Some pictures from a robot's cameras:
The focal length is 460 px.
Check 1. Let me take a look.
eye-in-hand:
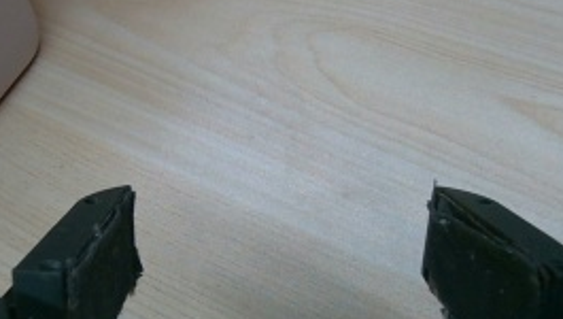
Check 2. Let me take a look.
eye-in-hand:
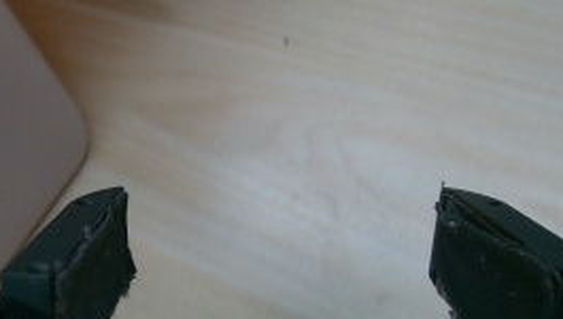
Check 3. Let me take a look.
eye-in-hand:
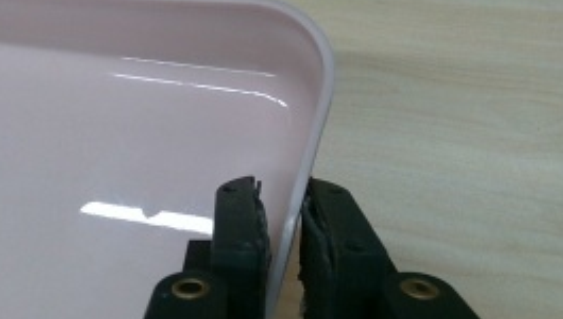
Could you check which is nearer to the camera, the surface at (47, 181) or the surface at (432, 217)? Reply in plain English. The surface at (47, 181) is nearer.
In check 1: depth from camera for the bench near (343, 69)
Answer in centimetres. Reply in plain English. It's 16.7 centimetres away.
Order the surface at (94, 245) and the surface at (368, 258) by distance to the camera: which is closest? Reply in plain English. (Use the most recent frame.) The surface at (368, 258) is in front.
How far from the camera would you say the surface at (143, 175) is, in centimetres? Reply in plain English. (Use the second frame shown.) 18.2 centimetres, roughly.
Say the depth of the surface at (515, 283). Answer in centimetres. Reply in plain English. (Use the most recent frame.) Its depth is about 18.4 centimetres.
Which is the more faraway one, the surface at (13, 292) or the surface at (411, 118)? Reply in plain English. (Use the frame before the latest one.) the surface at (411, 118)
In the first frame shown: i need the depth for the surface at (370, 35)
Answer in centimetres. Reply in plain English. Somewhere near 17.3 centimetres.
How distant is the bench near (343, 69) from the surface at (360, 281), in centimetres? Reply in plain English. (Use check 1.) It's about 7.4 centimetres.
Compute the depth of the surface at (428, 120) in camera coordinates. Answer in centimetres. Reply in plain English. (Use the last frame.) Depth: 21.3 centimetres.
